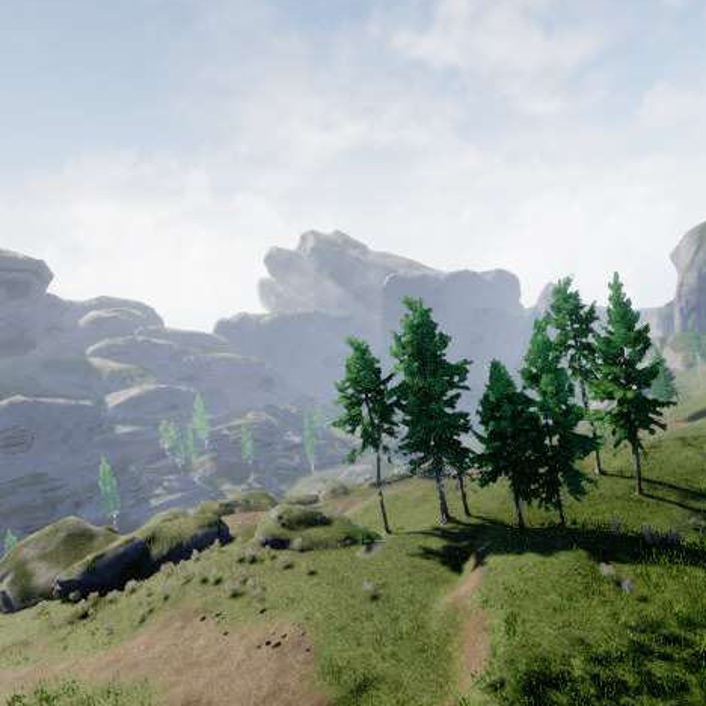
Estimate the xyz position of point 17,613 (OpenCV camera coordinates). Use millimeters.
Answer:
(-23589, 18328, 35351)

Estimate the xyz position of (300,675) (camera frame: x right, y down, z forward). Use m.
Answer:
(-1.95, 12.29, 19.03)

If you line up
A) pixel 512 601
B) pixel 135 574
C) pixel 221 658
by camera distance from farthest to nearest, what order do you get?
pixel 135 574 → pixel 221 658 → pixel 512 601

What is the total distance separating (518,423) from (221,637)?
17274 mm

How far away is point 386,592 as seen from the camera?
76.5 ft

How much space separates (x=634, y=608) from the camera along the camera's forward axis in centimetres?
1668

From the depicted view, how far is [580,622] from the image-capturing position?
652 inches

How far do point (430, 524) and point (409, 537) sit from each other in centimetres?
273

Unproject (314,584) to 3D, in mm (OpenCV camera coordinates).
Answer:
(-1906, 11763, 25110)

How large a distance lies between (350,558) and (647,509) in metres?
17.3

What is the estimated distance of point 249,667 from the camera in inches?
793

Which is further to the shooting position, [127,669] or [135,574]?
[135,574]

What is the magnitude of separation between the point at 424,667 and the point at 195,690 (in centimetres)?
917

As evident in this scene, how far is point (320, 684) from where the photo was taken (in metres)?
18.4

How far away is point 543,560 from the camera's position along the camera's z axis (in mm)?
20471

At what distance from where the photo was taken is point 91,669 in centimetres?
2420

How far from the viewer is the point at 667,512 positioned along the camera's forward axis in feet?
89.6

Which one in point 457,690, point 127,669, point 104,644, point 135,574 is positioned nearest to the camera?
point 457,690

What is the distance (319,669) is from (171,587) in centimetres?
1388

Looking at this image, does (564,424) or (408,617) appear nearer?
(408,617)

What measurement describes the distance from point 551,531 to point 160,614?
2113 centimetres

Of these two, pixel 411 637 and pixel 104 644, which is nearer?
pixel 411 637

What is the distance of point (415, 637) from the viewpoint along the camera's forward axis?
1997 centimetres
